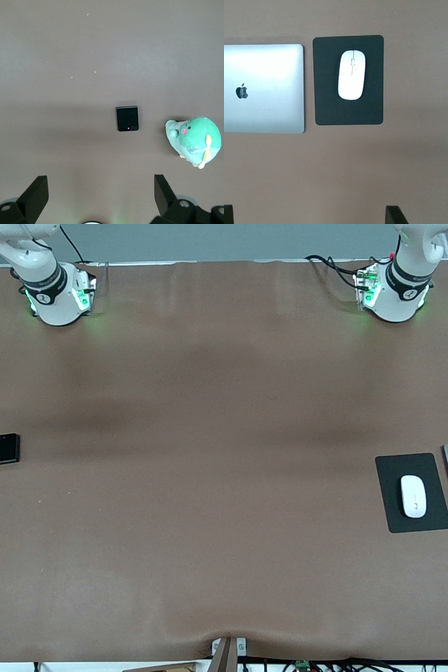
Q: What is the distance between the closed silver laptop at [242, 88] and the mouse at [351, 74], measured point to point?
[A] 26.5 centimeters [B] 17.5 centimeters [C] 61.3 centimeters [D] 40.3 centimeters
A: A
Q: Tell me how far into the scene the mouse at [351, 74] sits, measured from the camera.
[A] 38.3 centimeters [B] 149.4 centimeters [C] 94.9 centimeters [D] 60.3 centimeters
A: D
Q: Can you tell how far the point at [237, 60] is from the camera?
[A] 36.7 centimeters [B] 61.0 centimeters
A: B
